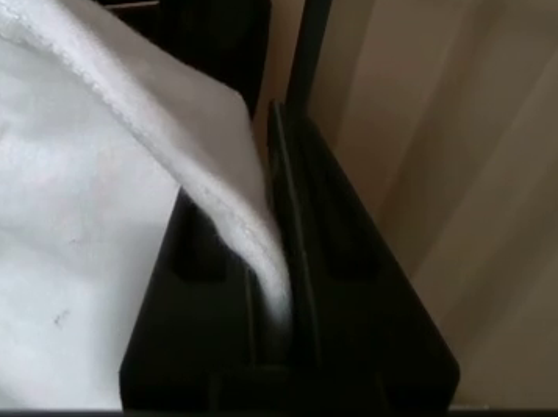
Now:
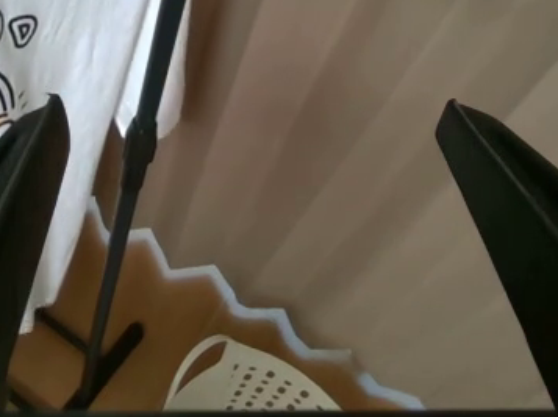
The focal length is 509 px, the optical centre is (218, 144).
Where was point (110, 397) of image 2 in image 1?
out of view
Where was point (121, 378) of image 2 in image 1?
out of view
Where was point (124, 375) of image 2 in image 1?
out of view
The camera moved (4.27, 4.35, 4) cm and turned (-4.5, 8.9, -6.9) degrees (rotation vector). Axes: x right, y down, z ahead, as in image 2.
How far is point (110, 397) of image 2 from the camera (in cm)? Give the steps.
Same point in image 1: out of view, so can't triangulate
Estimated depth ≈ 105.2 cm
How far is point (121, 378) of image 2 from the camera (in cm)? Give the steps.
Same point in image 1: out of view, so can't triangulate
Estimated depth ≈ 107.9 cm
